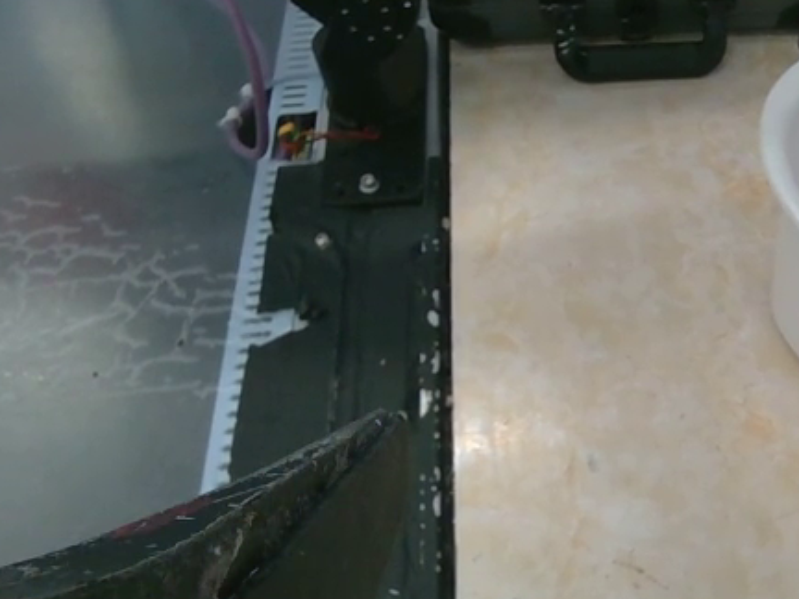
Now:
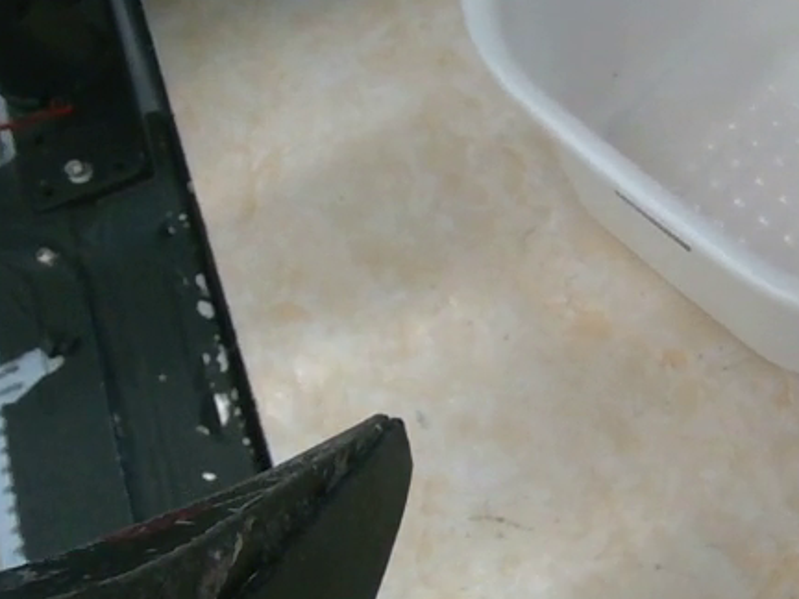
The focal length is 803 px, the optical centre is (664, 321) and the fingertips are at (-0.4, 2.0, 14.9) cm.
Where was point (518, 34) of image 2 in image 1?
[797, 162]
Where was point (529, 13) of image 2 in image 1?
out of view
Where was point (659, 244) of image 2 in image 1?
out of view
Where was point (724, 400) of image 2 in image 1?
out of view
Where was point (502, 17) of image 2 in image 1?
[787, 147]
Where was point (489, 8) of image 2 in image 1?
[780, 138]
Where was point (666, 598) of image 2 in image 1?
out of view
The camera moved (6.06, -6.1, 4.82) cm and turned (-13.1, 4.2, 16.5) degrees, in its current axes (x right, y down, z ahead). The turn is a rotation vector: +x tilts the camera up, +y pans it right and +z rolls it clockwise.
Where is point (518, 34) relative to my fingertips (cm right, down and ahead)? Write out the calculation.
Same point in image 1: (797, 162)
Lens distortion: small
With the camera's turn undone = (797, 162) rotated by (13.1, -4.2, -16.5) degrees = (664, -63)
Disparity in x = 664 - 518 = 146 px
Pixels from centre = 664 - 664 = 0 px
Depth = (focal length · move right - pixels from centre · move ahead) / disparity = (803 · 6.06 - 0 · 4.82) / 146 = (4866.18 - 0) / 146 = 4866.18 / 146 = 33.3 cm
Right of the camera = (x - centre x) · depth / focal length = (518 - 664) · 33.3 / 803 = -6.1 cm
Down from the camera = (y - centre y) · depth / focal length = (34 - 321) · 33.3 / 803 = -11.9 cm
Offset = (right, down, depth) - fingertips = (-6.1, -11.9, 33.3) - (-0.4, 2.0, 14.9) = (-5.7, -13.9, 18.4) cm
If I closed now, would that point be between the fingertips? no
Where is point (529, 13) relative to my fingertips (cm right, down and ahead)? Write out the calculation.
Same point in image 1: out of view, so can't triangulate
Depth by eye ≈ 35.7 cm
Right of the camera = (x - centre x) · depth / focal length = (529 - 664) · 35.7 / 803 = -6.0 cm
Down from the camera = (y - centre y) · depth / focal length = (13 - 321) · 35.7 / 803 = -13.7 cm
Offset = (right, down, depth) - fingertips = (-6.0, -13.7, 35.7) - (-0.4, 2.0, 14.9) = (-5.6, -15.7, 20.8) cm
If I closed now, would that point be between the fingertips? no
